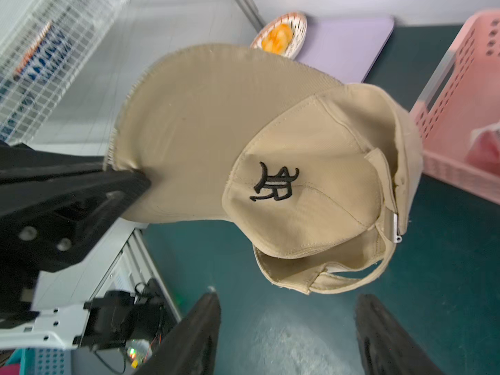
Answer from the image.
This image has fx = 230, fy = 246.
If a sheet were pulled sideways across the picture so it covered the brim at (194, 123) before the stitched logo at (275, 187), which side would it come from, left or right? Left
To separate the brim at (194, 123) from the stitched logo at (275, 187) by inserting the gripper between them, on which side of the brim at (194, 123) does it enter in the image, left or right? Right
